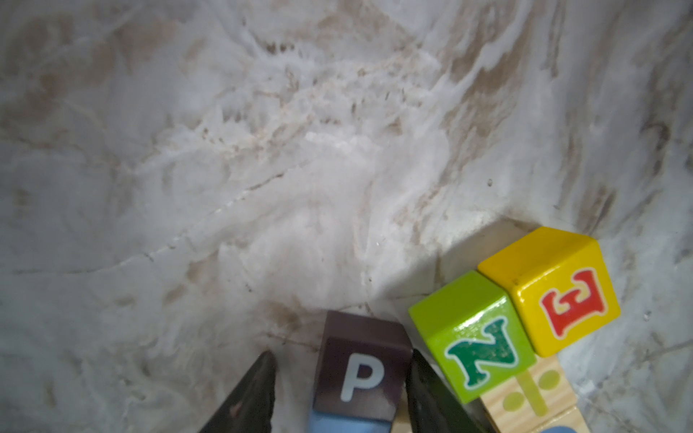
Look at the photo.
From the camera's point of view, is the point at (165,313) more than 7 cm away?
Yes
Less than 10 cm between the lens and the point at (419,82)?
Yes
Can you tell how far the point at (301,297) is from the camera (cm)?
9.2 cm
